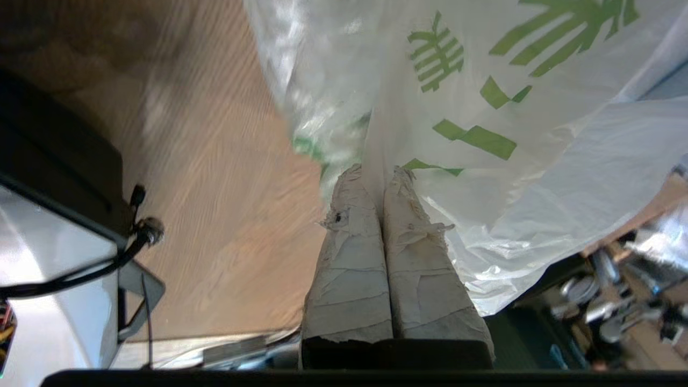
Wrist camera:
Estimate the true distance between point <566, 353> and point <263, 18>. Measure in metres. 1.416 m
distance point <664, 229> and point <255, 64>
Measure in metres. 1.095 m
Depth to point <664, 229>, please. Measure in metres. 0.908 m
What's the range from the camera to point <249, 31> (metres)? 0.437 m
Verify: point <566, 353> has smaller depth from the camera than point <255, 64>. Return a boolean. false
